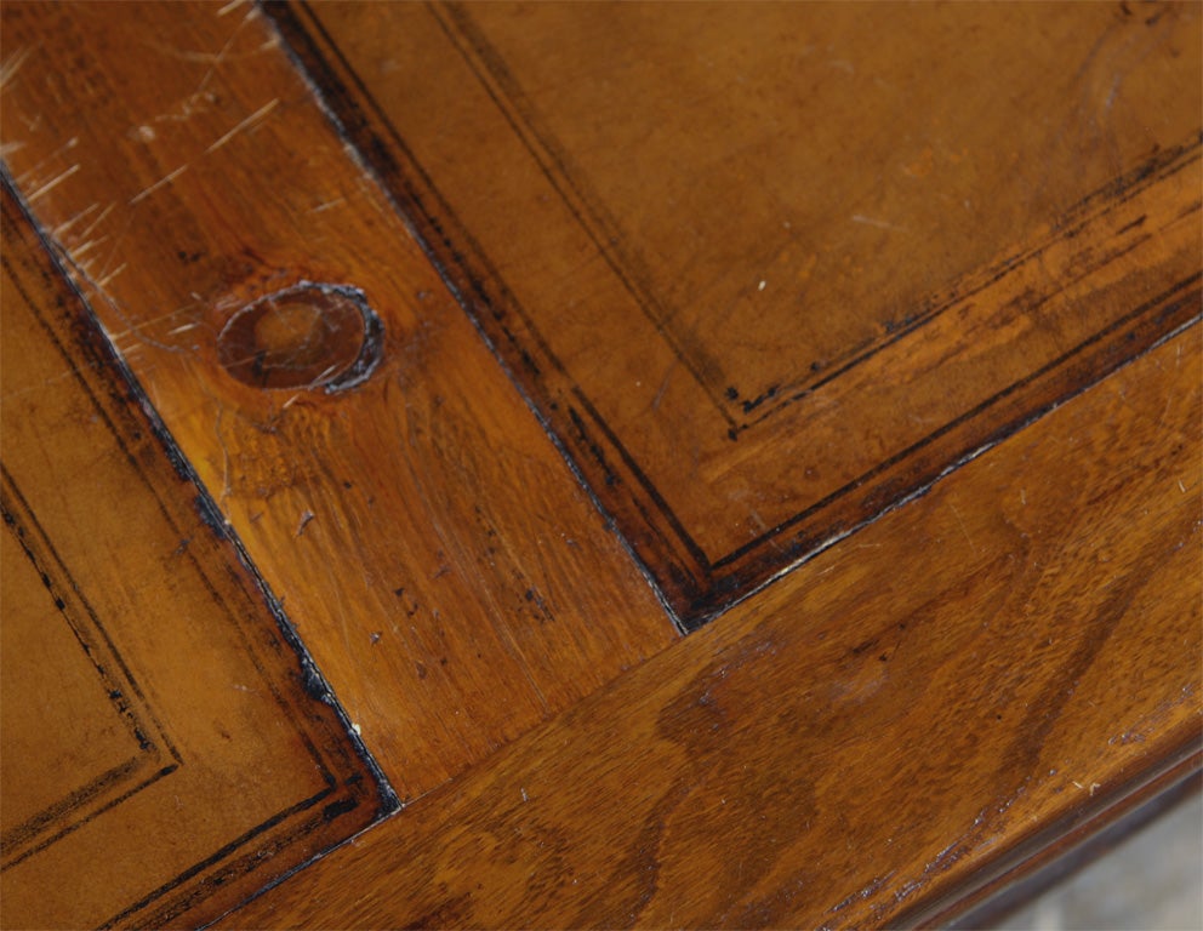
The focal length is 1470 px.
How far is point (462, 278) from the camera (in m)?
0.215
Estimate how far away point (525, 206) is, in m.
0.218
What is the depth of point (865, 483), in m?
0.212
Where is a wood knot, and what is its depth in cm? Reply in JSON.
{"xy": [303, 340], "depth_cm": 21.3}
